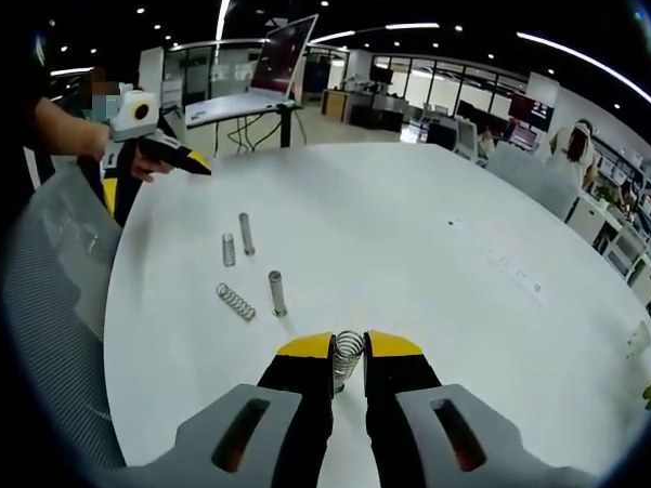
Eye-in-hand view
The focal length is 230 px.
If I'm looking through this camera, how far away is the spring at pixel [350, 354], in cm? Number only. 11.2
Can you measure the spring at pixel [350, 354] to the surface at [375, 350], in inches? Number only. 1.1
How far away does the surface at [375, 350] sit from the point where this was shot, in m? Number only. 0.088
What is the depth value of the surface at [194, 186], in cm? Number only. 42.8
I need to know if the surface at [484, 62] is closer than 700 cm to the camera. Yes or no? Yes
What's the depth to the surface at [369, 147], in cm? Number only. 73.5
